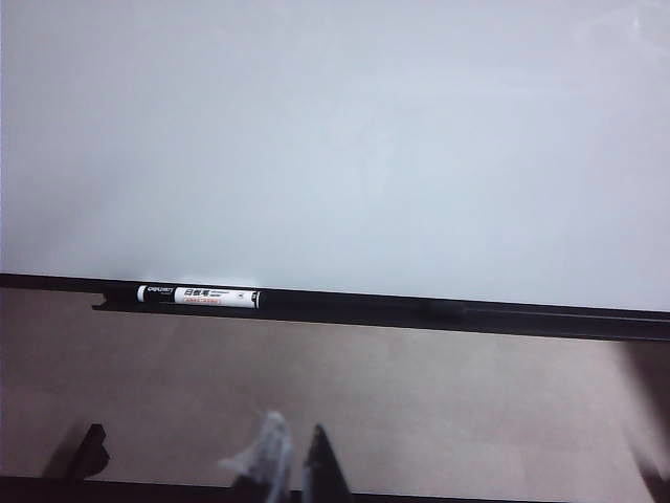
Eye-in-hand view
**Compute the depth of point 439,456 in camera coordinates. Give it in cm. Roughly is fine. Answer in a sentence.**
Looking through the camera, point 439,456 is about 47 cm away.

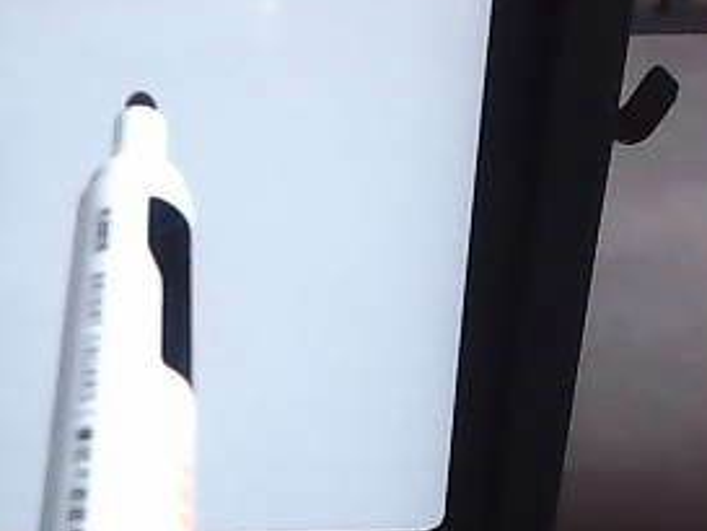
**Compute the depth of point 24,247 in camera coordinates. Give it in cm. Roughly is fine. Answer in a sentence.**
Looking through the camera, point 24,247 is about 38 cm away.

